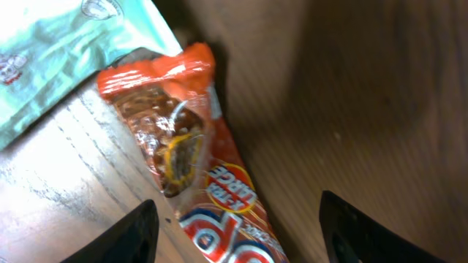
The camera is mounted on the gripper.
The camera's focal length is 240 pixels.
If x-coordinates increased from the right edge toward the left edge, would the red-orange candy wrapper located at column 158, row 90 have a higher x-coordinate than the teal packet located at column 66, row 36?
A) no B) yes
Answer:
A)
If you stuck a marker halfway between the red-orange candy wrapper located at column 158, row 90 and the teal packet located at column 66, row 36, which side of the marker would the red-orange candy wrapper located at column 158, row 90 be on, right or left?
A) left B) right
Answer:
B)
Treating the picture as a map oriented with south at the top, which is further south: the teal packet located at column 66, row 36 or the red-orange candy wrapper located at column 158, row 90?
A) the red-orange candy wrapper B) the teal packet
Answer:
B)
